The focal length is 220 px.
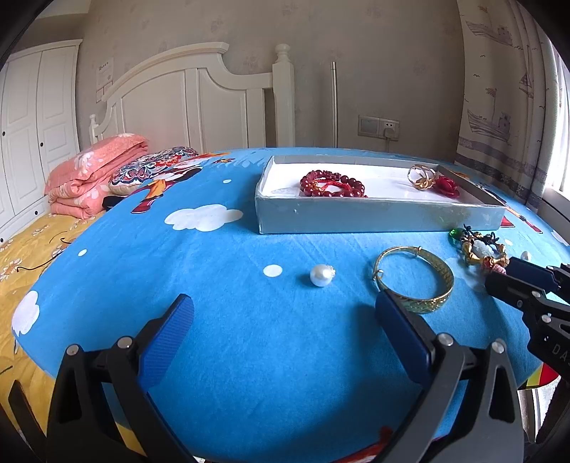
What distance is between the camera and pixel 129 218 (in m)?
0.227

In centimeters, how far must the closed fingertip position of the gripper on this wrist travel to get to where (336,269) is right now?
4.0

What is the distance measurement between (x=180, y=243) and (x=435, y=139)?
98.9 cm

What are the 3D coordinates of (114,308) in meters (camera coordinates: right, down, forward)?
(-0.114, 0.050, 0.109)

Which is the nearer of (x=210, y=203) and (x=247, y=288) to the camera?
(x=247, y=288)

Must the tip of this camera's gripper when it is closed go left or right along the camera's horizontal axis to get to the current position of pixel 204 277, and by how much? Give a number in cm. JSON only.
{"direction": "left", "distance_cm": 5.4}

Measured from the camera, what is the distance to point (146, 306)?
115 millimetres

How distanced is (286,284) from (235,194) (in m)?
0.170

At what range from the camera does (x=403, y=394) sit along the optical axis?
0.219 feet

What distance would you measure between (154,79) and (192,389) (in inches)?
51.68

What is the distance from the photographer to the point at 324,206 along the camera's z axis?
0.167m

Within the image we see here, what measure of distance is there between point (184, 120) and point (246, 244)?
1019 millimetres

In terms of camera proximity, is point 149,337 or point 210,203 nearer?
point 149,337

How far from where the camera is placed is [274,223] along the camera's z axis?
0.178 meters

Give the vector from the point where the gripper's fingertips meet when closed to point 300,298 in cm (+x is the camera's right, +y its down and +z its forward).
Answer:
(1.0, 0.2, -0.7)

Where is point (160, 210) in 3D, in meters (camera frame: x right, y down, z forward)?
(-0.154, -0.030, 0.242)

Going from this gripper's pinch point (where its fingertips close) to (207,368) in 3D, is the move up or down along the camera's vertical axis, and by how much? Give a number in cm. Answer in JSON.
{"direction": "down", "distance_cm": 2.8}

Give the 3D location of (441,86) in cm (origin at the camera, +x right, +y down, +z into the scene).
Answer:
(65.4, -61.4, 57.5)

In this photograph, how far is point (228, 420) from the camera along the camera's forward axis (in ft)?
0.207

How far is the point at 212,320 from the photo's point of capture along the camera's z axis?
0.361 ft

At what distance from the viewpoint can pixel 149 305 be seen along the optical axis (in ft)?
0.379

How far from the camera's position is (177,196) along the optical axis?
281 millimetres

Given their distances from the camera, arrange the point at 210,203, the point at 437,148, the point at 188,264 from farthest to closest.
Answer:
1. the point at 437,148
2. the point at 210,203
3. the point at 188,264

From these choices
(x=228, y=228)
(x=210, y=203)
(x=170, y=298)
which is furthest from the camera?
(x=210, y=203)

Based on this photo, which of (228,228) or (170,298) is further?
(228,228)

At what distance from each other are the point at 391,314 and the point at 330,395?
0.148 ft

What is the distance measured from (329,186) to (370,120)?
2.258 feet
